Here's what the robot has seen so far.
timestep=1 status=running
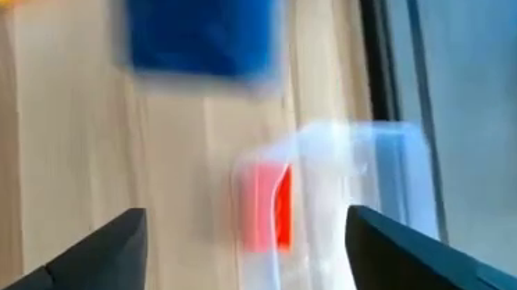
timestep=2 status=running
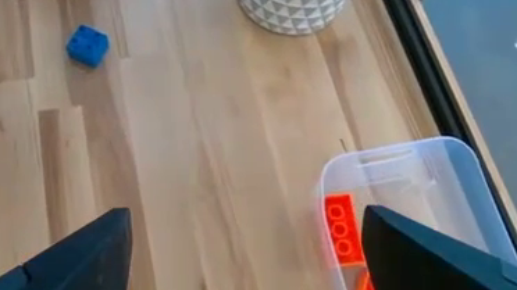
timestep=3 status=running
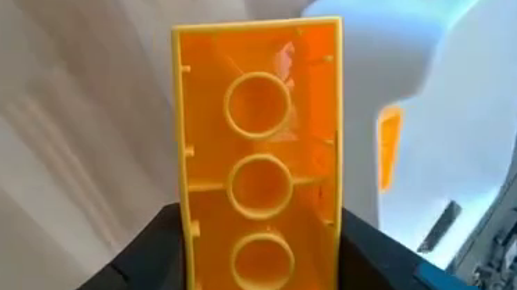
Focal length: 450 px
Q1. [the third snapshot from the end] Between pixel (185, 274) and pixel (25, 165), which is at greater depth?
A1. Pixel (185, 274).

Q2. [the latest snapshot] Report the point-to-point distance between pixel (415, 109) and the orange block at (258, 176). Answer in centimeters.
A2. 31.0 centimetres.

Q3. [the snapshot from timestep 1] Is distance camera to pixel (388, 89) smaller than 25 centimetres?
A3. No.

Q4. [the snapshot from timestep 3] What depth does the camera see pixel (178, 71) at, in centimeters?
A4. 8.6 centimetres.

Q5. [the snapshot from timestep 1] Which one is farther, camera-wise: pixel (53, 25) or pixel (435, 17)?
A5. Pixel (435, 17).

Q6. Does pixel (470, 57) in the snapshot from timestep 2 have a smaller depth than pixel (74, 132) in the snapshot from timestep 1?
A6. No.

